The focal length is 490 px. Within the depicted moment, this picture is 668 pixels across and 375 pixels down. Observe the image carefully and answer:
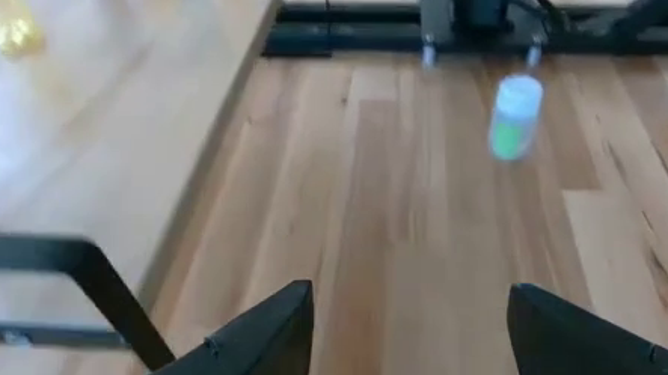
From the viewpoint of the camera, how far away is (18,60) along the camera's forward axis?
25.3 centimetres

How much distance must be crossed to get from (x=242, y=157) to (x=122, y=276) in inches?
10.43

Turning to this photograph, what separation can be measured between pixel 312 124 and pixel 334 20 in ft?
0.537

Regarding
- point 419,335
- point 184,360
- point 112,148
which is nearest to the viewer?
point 184,360

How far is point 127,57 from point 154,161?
0.084 metres

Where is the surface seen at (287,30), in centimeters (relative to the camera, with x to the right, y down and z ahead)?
(-4.7, -16.1, 52.1)

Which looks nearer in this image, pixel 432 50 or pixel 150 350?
pixel 150 350

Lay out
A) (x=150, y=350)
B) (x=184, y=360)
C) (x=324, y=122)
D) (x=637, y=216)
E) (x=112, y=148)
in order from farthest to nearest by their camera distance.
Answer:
(x=324, y=122) → (x=637, y=216) → (x=112, y=148) → (x=150, y=350) → (x=184, y=360)

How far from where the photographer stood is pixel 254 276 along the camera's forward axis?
325 mm

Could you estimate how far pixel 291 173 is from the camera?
39.3 cm

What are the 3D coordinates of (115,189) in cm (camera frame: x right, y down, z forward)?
(-7.8, 0.1, 18.2)

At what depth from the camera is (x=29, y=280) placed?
0.155 metres

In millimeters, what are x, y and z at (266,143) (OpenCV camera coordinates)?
(-56, -36, 422)

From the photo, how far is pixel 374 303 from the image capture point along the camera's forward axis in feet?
0.990

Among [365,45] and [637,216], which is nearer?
[637,216]

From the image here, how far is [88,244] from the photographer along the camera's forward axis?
4.83 inches

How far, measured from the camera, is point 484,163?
0.384 metres

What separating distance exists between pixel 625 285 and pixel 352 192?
0.199 meters

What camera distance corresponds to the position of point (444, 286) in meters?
0.306

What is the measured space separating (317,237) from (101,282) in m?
0.223

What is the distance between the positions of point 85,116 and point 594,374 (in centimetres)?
21.2

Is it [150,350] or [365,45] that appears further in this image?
[365,45]

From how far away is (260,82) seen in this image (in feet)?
1.610
